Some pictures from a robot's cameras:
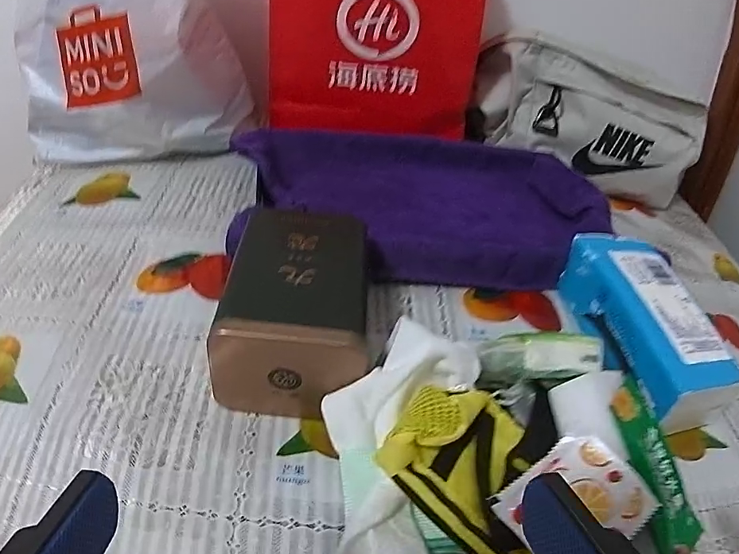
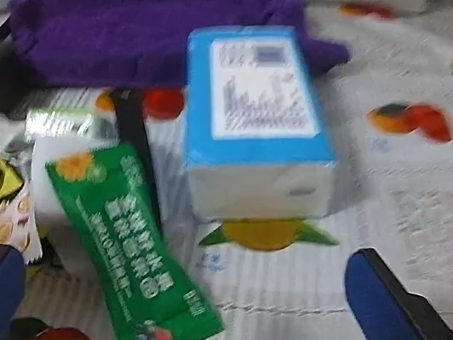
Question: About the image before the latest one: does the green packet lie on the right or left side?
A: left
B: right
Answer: B

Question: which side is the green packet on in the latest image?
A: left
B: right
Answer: A

